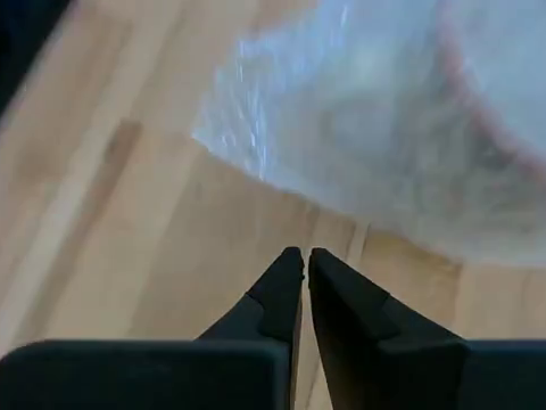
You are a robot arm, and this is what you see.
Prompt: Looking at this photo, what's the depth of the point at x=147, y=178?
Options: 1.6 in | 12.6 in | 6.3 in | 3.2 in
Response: 6.3 in

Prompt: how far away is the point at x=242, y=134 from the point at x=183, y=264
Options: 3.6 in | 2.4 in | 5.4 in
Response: 2.4 in

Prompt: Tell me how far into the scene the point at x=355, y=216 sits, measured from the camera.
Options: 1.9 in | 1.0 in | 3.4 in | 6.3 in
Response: 6.3 in

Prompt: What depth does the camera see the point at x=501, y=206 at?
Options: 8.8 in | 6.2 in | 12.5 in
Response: 6.2 in

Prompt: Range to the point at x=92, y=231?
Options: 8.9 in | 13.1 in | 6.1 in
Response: 6.1 in

